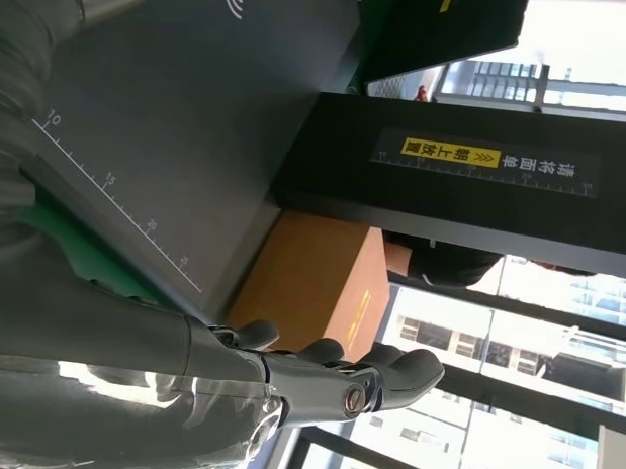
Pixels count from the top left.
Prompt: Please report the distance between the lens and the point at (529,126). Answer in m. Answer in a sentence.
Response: In this image, the depth of the point at (529,126) is roughly 0.406 m.

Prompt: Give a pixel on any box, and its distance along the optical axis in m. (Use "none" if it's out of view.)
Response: (314,278), 0.475 m

